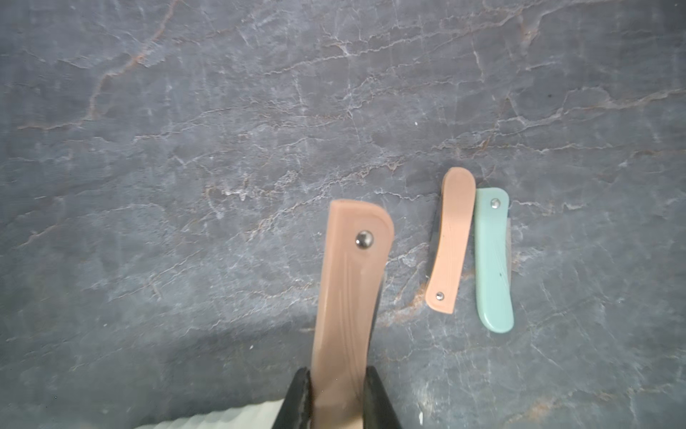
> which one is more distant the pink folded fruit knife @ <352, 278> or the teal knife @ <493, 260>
the teal knife
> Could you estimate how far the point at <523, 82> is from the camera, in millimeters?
approximately 179 mm
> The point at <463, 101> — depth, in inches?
approximately 7.2 in
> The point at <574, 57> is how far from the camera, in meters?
approximately 0.175 m
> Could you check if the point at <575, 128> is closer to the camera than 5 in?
no
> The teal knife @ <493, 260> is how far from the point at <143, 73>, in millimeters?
approximately 323 mm
